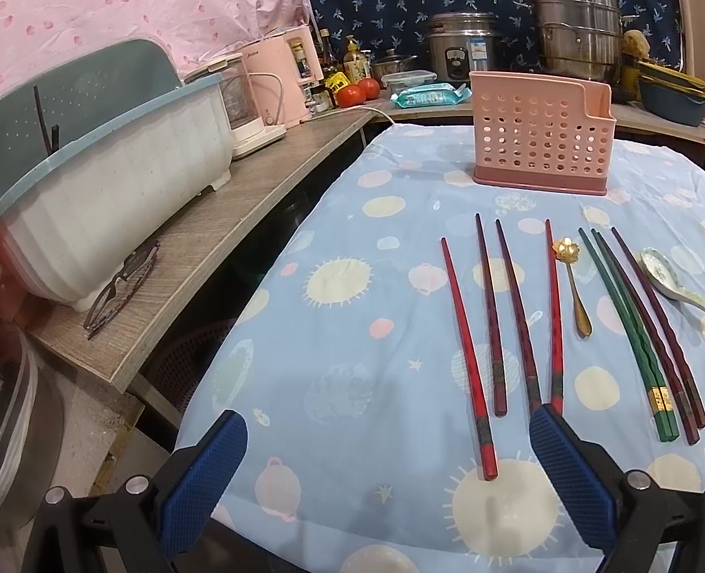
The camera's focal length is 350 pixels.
Looking at this photo, is the gold flower spoon at 573,285 or the pink perforated utensil holder at 541,133 farther from where the picture was taken?
(A) the pink perforated utensil holder
(B) the gold flower spoon
(A) the pink perforated utensil holder
please estimate depth for the white ceramic spoon at 677,285
(A) 1.376 meters
(B) 0.401 meters
(C) 0.216 meters
(D) 0.743 meters
(C) 0.216 meters
how far away is the wooden counter at 204,257 from the camera in this shot
(A) 0.219 meters
(B) 0.336 meters
(B) 0.336 meters
How do the pink kettle at 277,76 and the dish rack at 102,190 compare, which is closer to the camera?
(A) the dish rack
(B) the pink kettle
(A) the dish rack
How far into the scene is the blue patterned cloth at 361,369, counting from the camera?
(A) 0.054 meters
(B) 0.246 meters
(C) 0.025 meters
(D) 0.115 meters
(B) 0.246 meters
What's the distance to the surface at 361,371 from the camera position?
(A) 0.158 meters
(B) 0.380 meters
(C) 0.245 meters
(D) 0.102 meters
(C) 0.245 meters
I want to know how far the surface at 518,535 is from the camera.
(A) 0.068 meters
(B) 0.034 meters
(C) 0.137 meters
(C) 0.137 meters
